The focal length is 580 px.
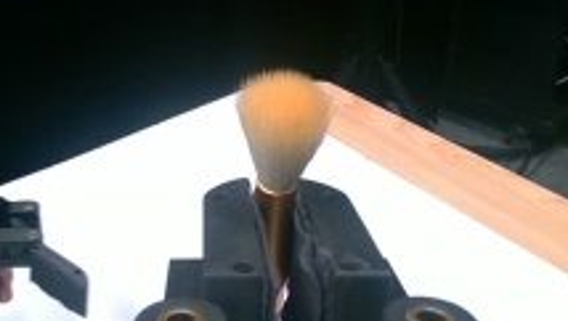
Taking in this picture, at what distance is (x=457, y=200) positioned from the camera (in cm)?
51.9

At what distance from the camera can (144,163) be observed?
56.2cm

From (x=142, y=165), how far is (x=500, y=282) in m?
0.334

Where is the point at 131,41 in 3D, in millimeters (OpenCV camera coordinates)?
(-290, -225, 1078)

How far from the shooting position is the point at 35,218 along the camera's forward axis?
29.7 centimetres

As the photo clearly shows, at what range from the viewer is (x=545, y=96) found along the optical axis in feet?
5.317

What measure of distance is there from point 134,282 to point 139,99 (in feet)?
2.507

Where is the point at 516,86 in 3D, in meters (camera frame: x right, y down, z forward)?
(0.622, -0.198, 1.649)

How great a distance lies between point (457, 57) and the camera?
5.508 feet

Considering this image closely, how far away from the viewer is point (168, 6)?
3.624 feet

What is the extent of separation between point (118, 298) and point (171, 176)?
15.8cm

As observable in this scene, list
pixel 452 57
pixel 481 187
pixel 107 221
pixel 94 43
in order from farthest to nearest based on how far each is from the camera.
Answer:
pixel 452 57 → pixel 94 43 → pixel 481 187 → pixel 107 221

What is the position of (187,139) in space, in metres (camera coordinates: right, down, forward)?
(-0.102, -0.022, 0.596)

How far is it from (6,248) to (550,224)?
413 millimetres

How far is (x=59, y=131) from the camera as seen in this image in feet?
3.430

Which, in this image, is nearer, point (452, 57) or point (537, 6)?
point (537, 6)

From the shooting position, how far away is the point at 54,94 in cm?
101.3

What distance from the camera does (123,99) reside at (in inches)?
43.86

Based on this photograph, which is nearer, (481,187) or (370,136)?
(481,187)

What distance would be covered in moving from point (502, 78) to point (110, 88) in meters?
1.089

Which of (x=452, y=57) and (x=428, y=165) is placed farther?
(x=452, y=57)

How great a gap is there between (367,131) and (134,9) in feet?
2.034

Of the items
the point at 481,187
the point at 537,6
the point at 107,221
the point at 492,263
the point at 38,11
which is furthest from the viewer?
the point at 537,6
